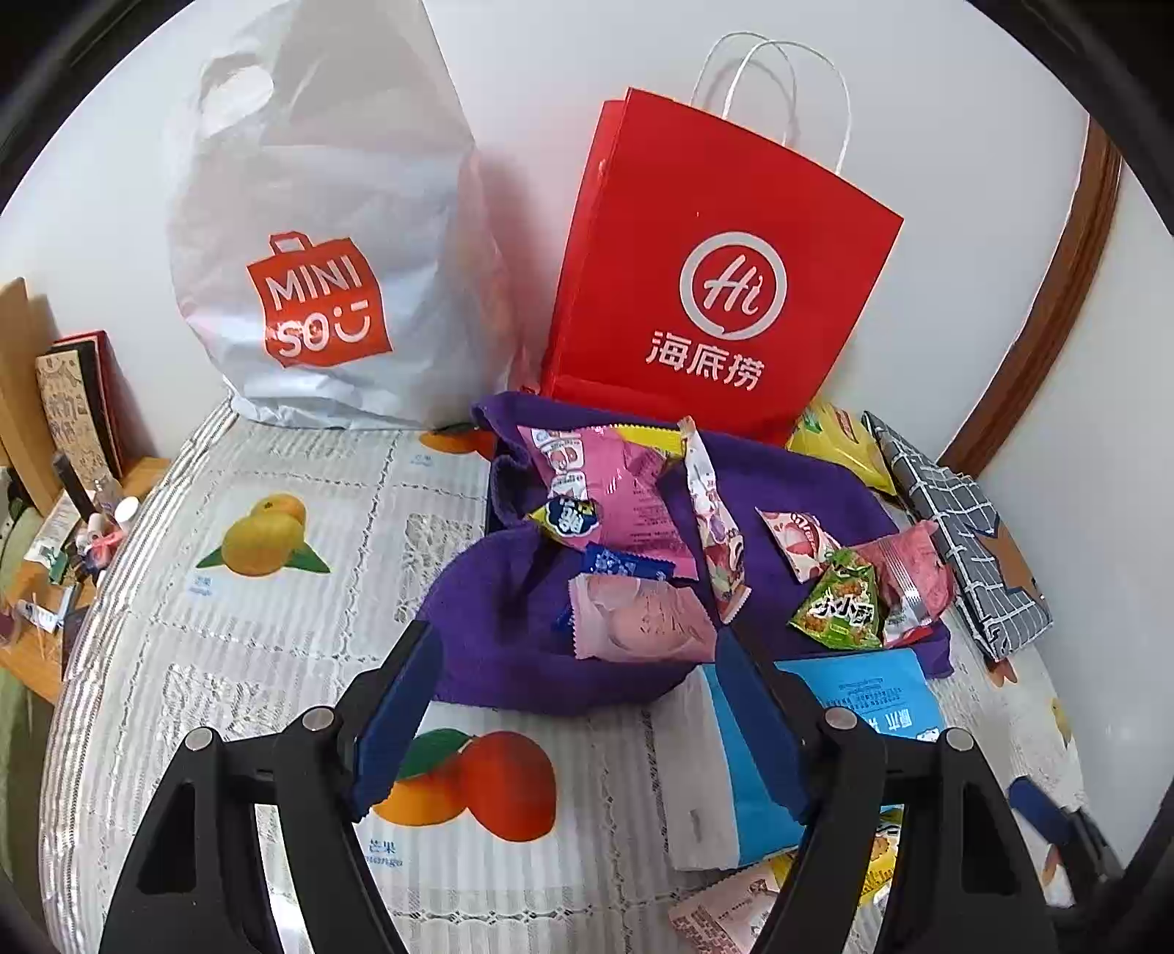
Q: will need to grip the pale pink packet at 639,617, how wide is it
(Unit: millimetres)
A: Roughly 39 millimetres.
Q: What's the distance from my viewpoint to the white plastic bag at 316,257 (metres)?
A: The depth is 0.198 metres.
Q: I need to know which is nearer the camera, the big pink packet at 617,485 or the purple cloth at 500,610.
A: Pretty sure it's the purple cloth.
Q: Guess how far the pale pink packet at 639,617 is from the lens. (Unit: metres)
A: Somewhere near 0.201 metres.
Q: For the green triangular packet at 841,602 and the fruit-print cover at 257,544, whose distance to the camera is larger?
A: Probably the green triangular packet.
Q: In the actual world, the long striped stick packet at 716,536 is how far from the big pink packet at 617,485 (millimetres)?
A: The distance is about 67 millimetres.
